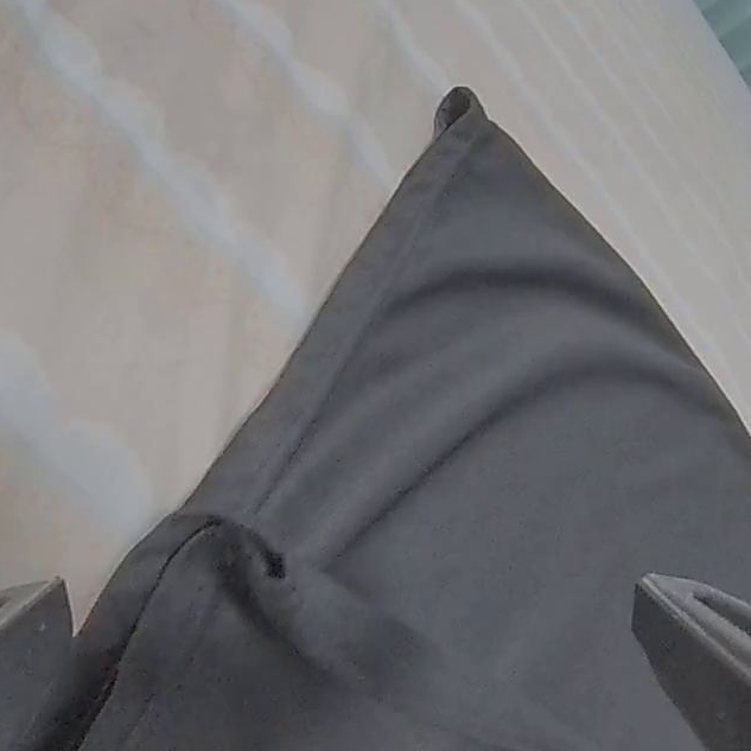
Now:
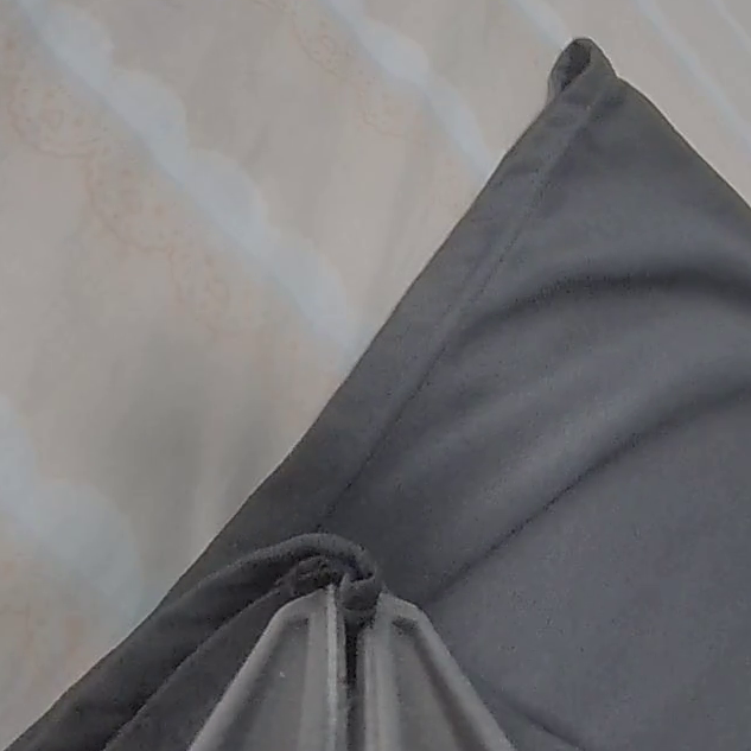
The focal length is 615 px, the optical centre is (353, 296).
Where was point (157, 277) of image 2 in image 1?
[149, 252]
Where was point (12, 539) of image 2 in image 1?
[36, 472]
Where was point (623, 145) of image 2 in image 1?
[494, 173]
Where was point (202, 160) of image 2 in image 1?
[179, 161]
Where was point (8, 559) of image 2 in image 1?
[33, 490]
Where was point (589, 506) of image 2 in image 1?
[488, 450]
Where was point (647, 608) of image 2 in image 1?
[540, 537]
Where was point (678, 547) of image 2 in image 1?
[558, 490]
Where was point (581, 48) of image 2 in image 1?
[461, 94]
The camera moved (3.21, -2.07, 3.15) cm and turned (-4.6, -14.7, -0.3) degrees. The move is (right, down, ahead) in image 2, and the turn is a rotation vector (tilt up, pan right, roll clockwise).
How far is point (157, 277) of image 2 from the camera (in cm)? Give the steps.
Match in image 1: (149, 252)
Lens distortion: small
Without the rotation = (149, 252) rotated by (4.6, 14.7, 0.3) degrees = (313, 205)
Parallax in x = 313 − 157 = 156 px
Pixels from centre = 313 − 353 = -40 px
Depth = (focal length × move right − pixels from centre × move ahead) / parallax = (615 × 3.21 − (-40) × 3.15) / 156 = (1974.15 − (-126)) / 156 = 2100.15 / 156 = 13.5 cm
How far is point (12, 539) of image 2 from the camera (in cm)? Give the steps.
Match in image 1: (36, 472)
Lens distortion: too large to triangulate
Estimated depth ≈ 10.9 cm
